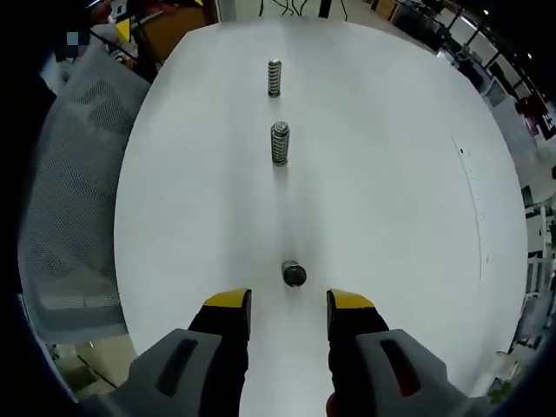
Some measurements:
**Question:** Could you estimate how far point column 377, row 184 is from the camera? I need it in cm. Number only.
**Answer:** 18.9

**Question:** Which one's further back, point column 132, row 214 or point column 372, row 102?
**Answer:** point column 372, row 102

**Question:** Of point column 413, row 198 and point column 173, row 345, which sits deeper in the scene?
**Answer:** point column 413, row 198

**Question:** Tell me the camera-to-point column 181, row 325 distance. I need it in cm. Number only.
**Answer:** 14.9

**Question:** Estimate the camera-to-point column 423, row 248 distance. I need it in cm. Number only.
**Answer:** 17.7

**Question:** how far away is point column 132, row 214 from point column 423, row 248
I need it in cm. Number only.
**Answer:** 36.2

